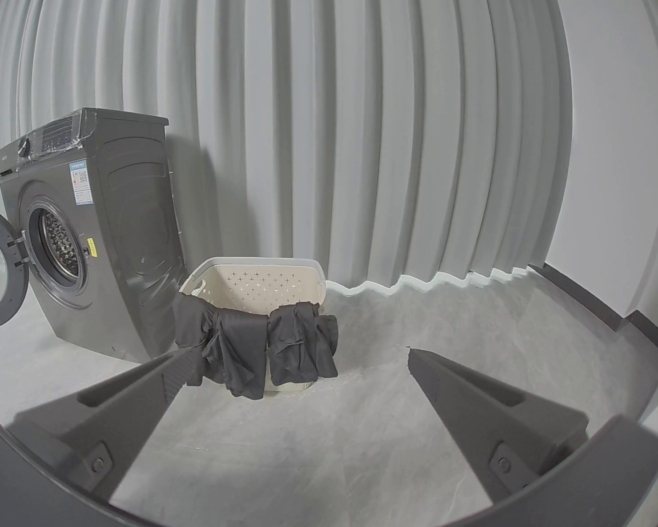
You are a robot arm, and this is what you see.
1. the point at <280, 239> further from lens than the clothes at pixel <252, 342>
yes
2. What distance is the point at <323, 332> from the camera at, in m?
0.528 m
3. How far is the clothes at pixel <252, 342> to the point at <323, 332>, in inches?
6.7 in
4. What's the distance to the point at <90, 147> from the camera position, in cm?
32.2 cm
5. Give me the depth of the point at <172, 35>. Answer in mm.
531 mm
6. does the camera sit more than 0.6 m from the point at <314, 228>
yes
